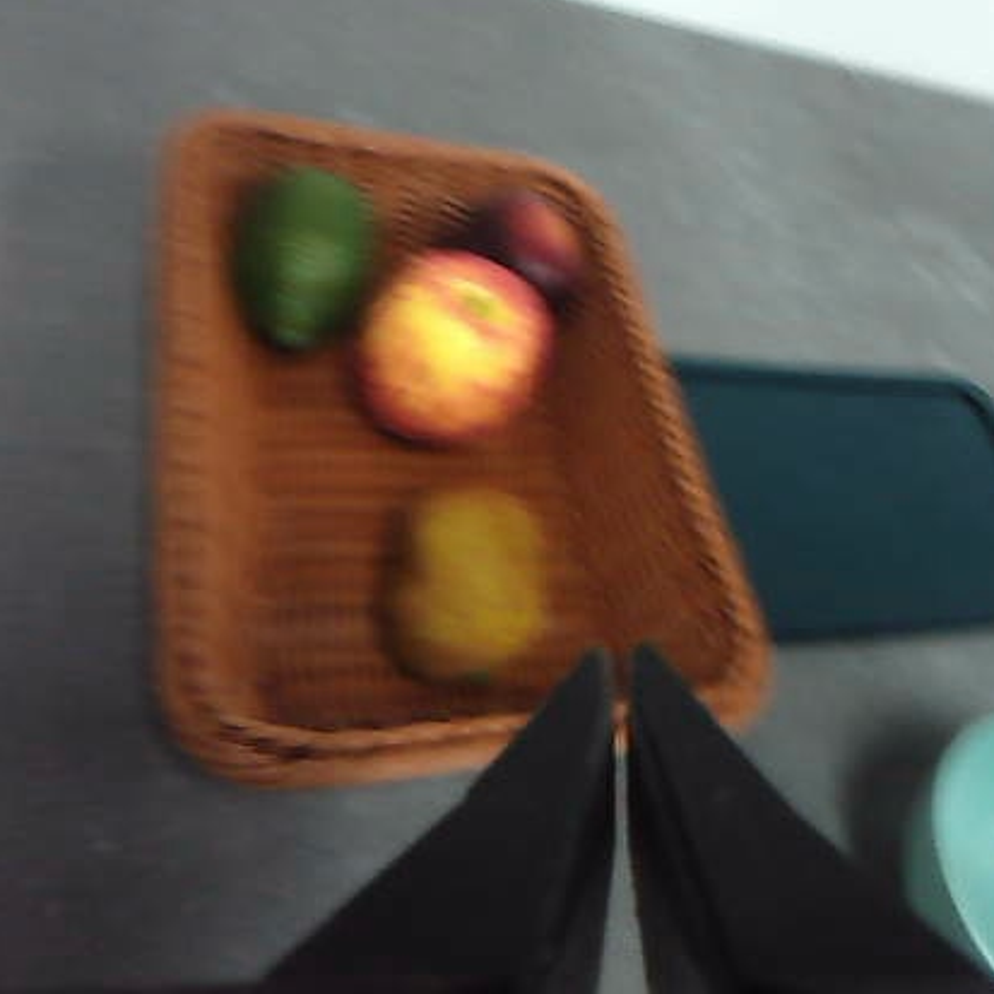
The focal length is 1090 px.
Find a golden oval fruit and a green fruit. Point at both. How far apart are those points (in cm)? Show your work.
Golden oval fruit: pixel (472, 578), depth ≈ 36.0 cm
Green fruit: pixel (304, 253), depth ≈ 42.2 cm
Offset across the image ≈ 13.8 cm
Depth offset = 42.2 - 36.0 = 6.2 cm
Distance = √(offset across the image² + depth offset²) = √(13.8² + 6.2²) = 15.1 cm
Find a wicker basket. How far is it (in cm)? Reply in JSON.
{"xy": [217, 564], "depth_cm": 33.4}
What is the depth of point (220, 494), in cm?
35.9
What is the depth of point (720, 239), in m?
0.65
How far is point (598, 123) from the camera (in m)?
0.69
